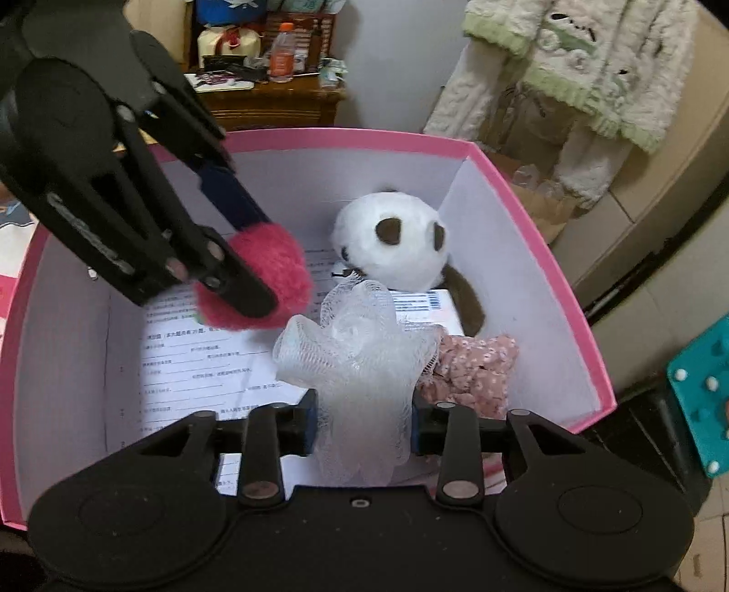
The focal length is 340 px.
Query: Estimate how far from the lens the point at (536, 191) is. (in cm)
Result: 76cm
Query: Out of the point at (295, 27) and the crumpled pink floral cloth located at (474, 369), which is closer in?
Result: The crumpled pink floral cloth located at (474, 369)
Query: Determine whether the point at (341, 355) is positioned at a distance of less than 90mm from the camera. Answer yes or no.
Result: No
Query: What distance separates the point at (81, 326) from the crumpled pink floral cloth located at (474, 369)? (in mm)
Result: 244mm
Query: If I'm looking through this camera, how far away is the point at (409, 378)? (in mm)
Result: 134mm
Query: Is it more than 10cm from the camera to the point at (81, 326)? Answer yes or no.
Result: Yes
